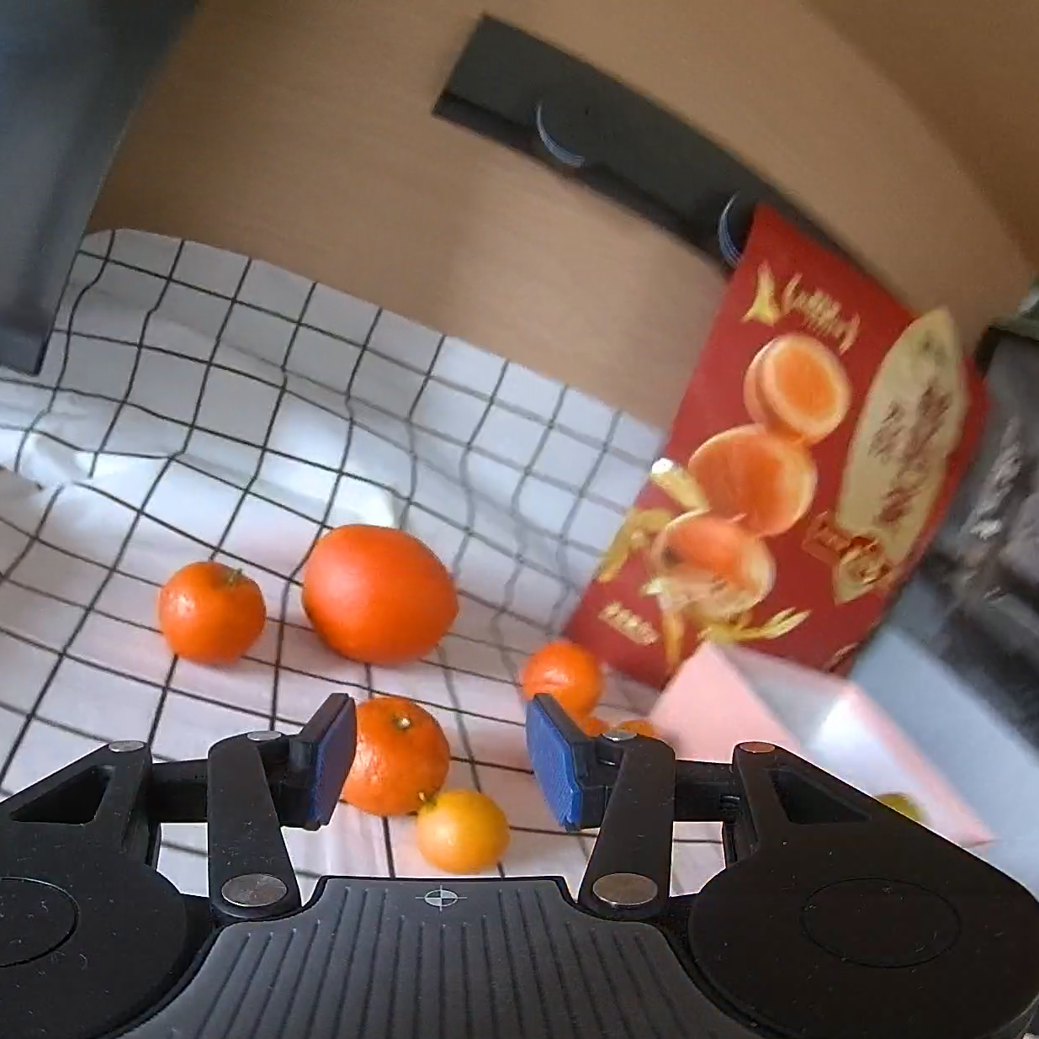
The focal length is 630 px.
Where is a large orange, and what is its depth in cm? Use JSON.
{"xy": [378, 594], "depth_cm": 29.5}
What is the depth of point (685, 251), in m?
0.41
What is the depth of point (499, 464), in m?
0.45
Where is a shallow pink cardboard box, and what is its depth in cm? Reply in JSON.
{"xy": [728, 697], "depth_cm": 33.4}
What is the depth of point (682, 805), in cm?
8.7
